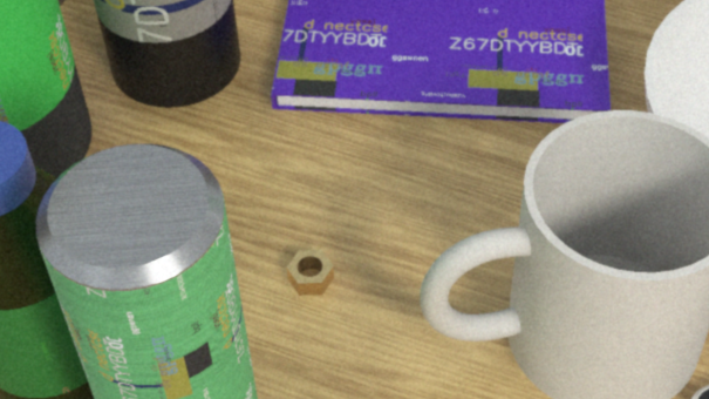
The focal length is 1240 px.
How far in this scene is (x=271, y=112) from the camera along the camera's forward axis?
558mm

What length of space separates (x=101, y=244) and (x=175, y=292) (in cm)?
2.4

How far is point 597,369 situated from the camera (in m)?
0.433

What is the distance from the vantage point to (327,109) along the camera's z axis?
55.6cm

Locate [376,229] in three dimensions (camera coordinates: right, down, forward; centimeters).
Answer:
(0.9, 1.2, 51.4)

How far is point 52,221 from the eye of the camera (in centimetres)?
34.8

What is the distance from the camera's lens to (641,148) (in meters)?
0.446

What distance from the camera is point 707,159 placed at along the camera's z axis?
1.406 ft

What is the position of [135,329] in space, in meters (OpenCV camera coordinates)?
(-0.062, 0.036, 0.353)

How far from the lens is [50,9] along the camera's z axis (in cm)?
48.6

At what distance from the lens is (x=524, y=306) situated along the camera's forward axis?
442mm

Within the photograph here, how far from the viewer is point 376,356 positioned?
0.475 meters

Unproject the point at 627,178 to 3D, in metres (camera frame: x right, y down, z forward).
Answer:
(0.101, -0.008, 0.460)
